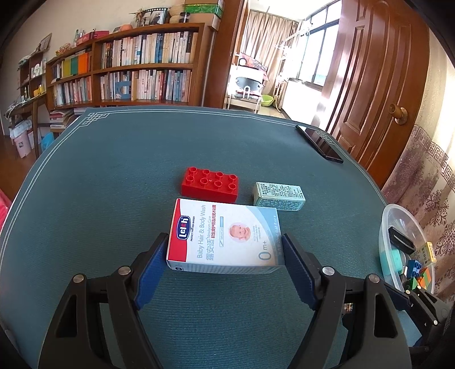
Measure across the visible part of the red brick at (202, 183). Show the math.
Real span ≈ 6.4 cm
Opposite edges: (182, 180), (238, 190)
Apparent span = √((238 - 182)² + (190 - 180)²) = 57 px
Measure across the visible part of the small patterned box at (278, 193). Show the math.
Real span ≈ 3.2 cm
Opposite edges: (277, 210), (280, 184)
Apparent span = √((280 - 277)² + (210 - 184)²) = 26 px
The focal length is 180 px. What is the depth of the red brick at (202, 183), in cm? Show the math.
Depth = focal length · real span / apparent span = 180 · 6.4 / 57 = 20.2 cm
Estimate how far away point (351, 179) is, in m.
0.31
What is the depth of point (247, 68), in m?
3.51
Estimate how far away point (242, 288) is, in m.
0.14
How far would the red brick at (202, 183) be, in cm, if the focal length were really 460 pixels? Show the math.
Depth = focal length · real span / apparent span = 460 · 6.4 / 57 = 51.6 cm
